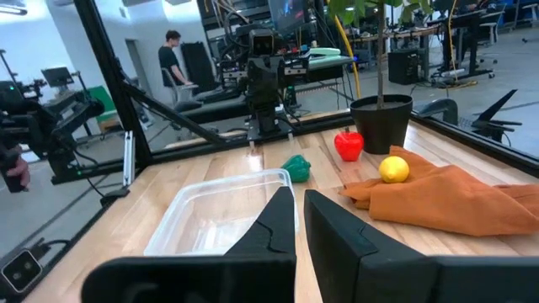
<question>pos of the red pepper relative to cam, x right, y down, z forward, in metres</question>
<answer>(0.156, -0.030, 0.530)</answer>
